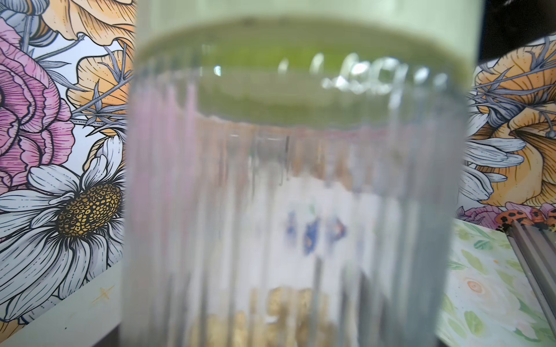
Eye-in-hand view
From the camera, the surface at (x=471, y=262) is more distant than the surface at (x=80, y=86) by 85 millimeters.
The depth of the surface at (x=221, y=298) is 217 millimeters.
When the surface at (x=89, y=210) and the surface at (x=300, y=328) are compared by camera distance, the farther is the surface at (x=89, y=210).
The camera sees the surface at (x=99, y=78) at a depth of 337 millimeters.
